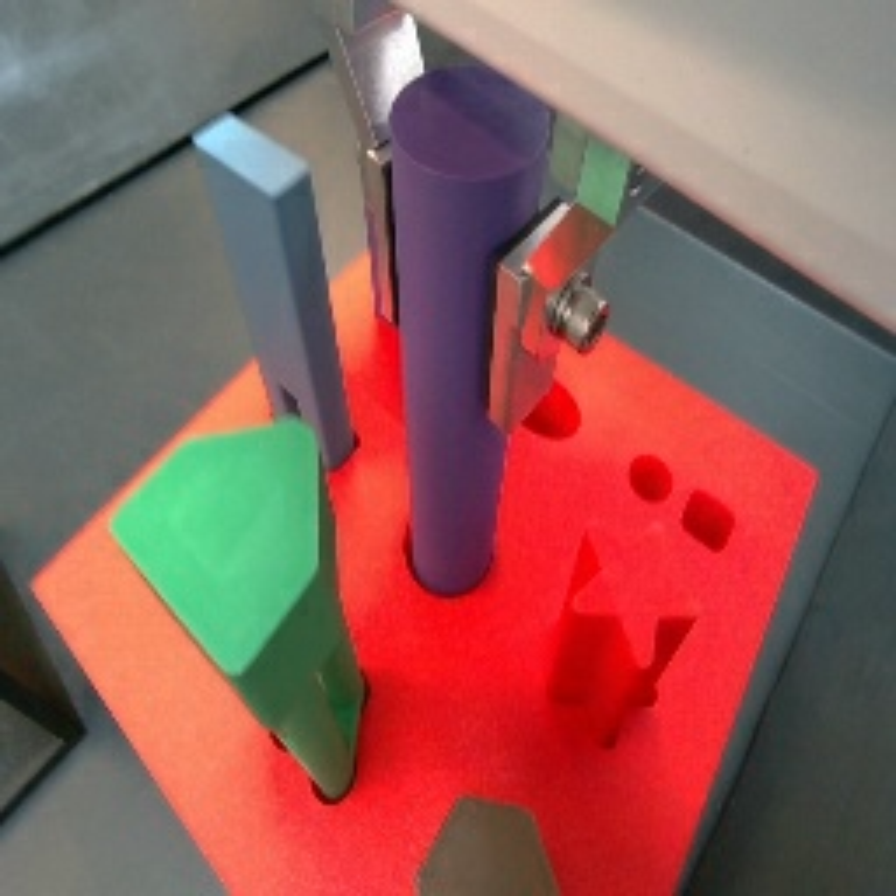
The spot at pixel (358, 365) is 5 centimetres above the table.
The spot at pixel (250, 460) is 15 centimetres above the table.
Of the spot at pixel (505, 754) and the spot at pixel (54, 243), the spot at pixel (54, 243) is lower.
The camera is 24 centimetres above the table.
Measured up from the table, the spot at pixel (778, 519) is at 5 centimetres.
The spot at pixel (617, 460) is 5 centimetres above the table.
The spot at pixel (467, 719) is 5 centimetres above the table.
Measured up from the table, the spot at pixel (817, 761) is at 2 centimetres.
